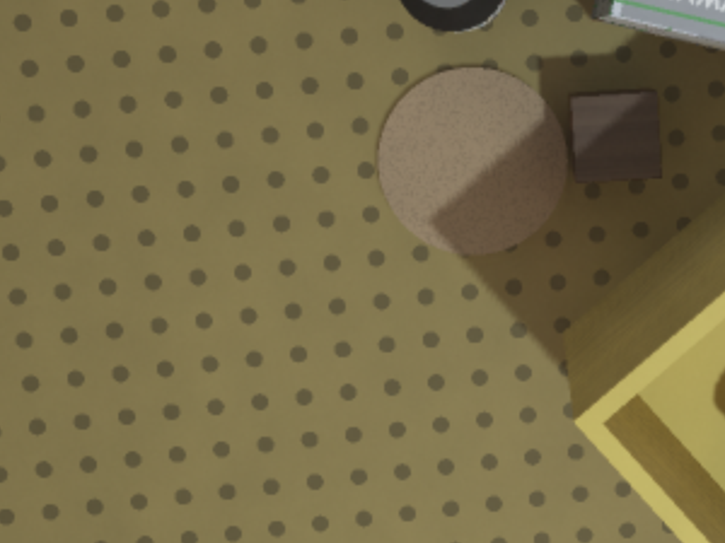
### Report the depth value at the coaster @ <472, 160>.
Around 72 centimeters.

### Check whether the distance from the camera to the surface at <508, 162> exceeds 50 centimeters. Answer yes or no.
Yes.

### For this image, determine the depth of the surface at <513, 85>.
Around 71 centimeters.

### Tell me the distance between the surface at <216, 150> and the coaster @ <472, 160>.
Around 13 centimeters.

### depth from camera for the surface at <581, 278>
Around 72 centimeters.

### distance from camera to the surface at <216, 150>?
Around 73 centimeters.

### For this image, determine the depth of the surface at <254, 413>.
Around 76 centimeters.

